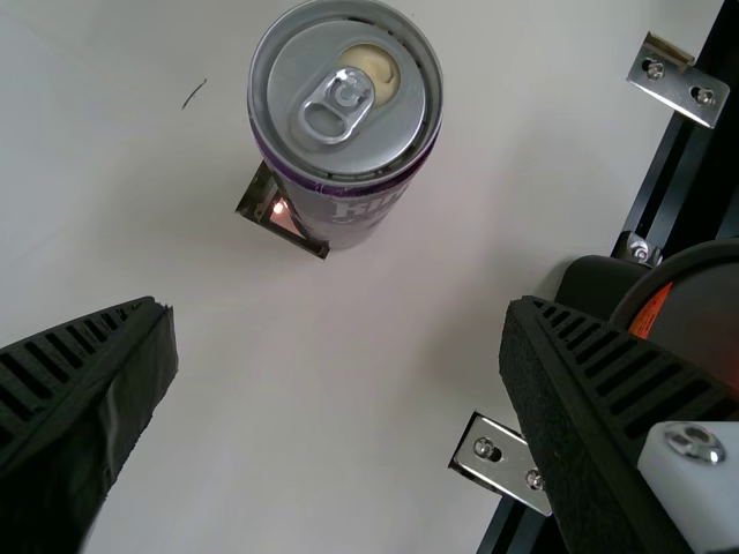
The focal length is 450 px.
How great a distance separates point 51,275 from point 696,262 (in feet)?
1.10

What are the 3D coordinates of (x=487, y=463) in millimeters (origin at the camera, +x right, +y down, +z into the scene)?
(73, 119, 276)

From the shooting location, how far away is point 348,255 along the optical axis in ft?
0.90

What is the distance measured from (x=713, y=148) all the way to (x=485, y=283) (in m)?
0.19

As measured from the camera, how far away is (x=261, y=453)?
0.864 ft

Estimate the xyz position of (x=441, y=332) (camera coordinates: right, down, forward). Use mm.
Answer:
(44, 39, 277)

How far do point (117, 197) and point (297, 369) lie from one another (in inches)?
5.75

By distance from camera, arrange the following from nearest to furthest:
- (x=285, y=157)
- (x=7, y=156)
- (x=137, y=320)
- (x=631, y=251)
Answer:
(x=137, y=320), (x=285, y=157), (x=7, y=156), (x=631, y=251)

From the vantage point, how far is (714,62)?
306mm

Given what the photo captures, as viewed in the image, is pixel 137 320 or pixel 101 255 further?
pixel 101 255

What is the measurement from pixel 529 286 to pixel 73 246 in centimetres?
27.4

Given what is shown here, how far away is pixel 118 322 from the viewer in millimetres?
101

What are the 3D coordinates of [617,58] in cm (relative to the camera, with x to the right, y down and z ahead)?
(16.4, -14.0, 29.6)

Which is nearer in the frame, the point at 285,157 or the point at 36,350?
the point at 36,350

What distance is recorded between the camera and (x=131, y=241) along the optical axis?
26.1 centimetres

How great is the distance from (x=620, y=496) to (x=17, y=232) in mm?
310

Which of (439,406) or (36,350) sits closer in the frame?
(36,350)

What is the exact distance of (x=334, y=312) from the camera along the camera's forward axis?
0.890ft

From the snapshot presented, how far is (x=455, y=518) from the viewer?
0.894 feet

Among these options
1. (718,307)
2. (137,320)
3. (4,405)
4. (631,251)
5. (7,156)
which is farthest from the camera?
(631,251)

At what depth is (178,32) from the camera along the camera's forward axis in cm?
27.0

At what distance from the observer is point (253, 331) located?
266 mm
